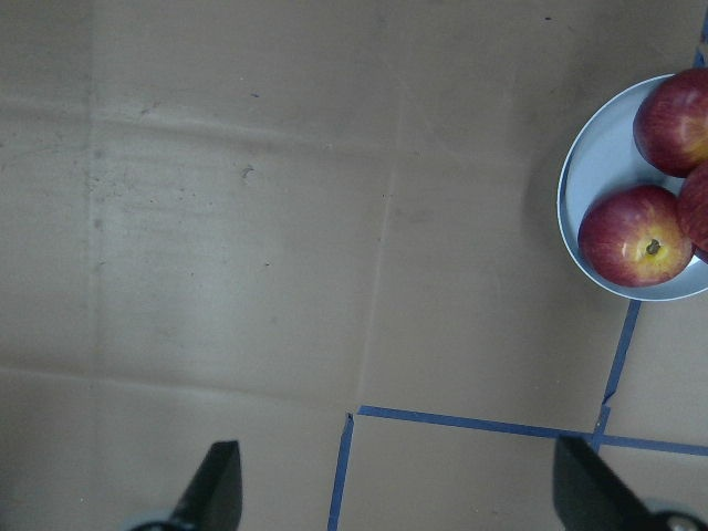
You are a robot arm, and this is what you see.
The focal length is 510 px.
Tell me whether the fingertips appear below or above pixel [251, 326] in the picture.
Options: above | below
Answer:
below
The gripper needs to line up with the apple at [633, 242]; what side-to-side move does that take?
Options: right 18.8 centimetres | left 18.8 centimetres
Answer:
right 18.8 centimetres
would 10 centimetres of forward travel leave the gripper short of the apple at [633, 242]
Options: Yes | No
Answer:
Yes
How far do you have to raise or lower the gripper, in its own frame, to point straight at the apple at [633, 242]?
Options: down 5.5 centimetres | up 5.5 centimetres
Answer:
up 5.5 centimetres
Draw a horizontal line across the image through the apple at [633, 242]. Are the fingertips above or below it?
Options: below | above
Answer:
below
